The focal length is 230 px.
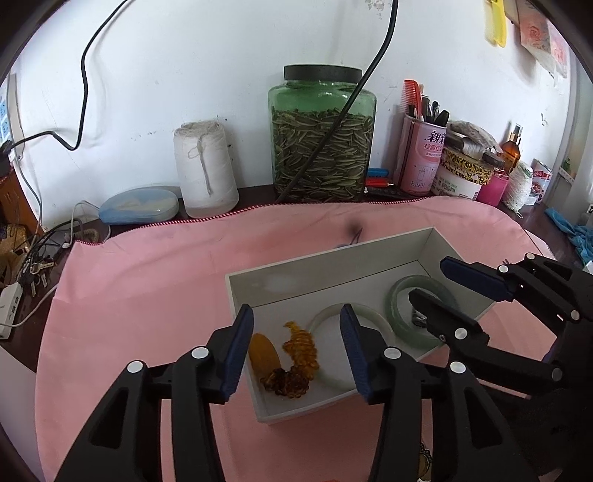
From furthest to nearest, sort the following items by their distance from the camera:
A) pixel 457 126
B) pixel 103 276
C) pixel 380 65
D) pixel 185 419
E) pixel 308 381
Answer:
pixel 457 126 → pixel 380 65 → pixel 103 276 → pixel 308 381 → pixel 185 419

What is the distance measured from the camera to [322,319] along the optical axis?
170 mm

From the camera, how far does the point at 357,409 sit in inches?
4.78

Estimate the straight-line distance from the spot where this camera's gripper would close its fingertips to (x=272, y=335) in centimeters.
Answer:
4.6

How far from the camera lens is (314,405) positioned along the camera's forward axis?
0.293 ft

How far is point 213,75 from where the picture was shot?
0.202 metres

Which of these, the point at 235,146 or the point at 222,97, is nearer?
the point at 222,97

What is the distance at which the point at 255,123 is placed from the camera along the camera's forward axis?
0.857 feet

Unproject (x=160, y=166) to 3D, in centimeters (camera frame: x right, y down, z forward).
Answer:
(-19.9, -12.4, 27.1)

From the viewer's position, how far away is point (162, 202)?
0.265m

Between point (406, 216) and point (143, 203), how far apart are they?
35.1 centimetres

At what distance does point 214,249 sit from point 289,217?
0.252 ft

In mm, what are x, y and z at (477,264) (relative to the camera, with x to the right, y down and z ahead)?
(123, 8, 120)

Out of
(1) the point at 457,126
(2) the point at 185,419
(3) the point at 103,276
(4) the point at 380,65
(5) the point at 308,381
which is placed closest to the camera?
(2) the point at 185,419

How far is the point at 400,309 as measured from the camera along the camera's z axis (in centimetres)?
17.6

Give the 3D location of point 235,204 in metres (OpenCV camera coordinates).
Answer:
(-0.080, -0.062, 0.282)

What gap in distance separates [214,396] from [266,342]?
3.27 inches

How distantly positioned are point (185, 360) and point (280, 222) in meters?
0.157

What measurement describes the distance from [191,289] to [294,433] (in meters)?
0.146

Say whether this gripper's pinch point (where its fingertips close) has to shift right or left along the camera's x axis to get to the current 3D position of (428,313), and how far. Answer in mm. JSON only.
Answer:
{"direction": "right", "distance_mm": 79}

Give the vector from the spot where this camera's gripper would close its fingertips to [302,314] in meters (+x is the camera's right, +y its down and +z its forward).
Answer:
(0.004, 0.014, 0.044)

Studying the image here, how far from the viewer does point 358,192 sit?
26.6cm

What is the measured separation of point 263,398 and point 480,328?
0.137m

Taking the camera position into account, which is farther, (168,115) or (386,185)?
(386,185)

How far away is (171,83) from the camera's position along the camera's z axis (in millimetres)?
193

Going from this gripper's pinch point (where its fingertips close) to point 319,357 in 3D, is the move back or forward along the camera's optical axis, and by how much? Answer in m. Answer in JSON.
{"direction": "forward", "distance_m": 0.020}

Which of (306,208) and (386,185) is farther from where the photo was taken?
(386,185)
